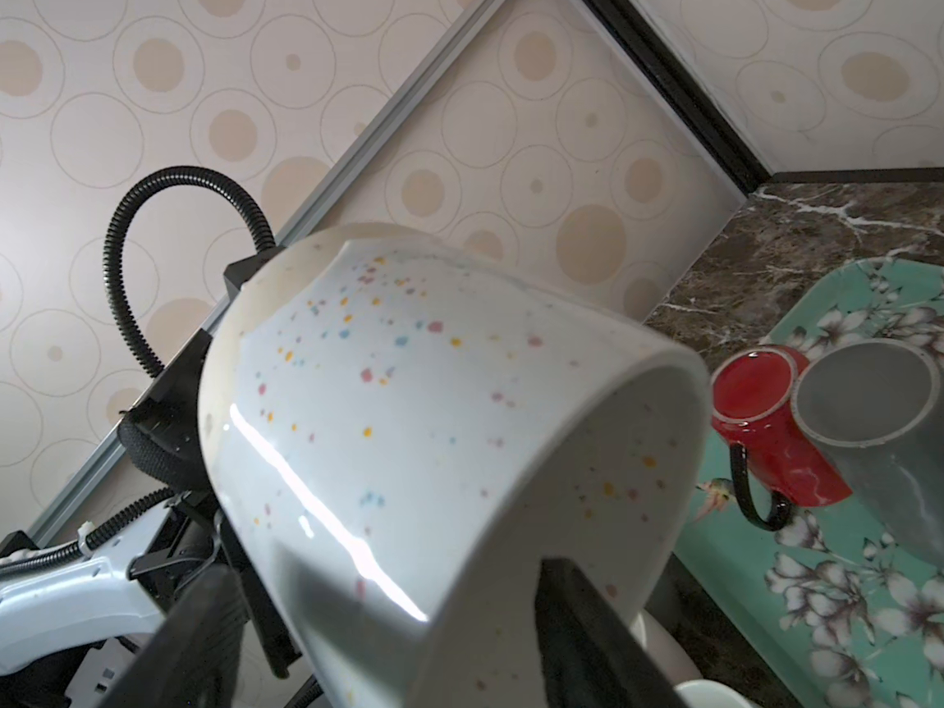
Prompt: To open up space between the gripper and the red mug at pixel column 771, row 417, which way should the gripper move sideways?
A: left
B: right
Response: A

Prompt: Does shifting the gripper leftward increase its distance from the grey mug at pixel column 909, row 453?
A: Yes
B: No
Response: A

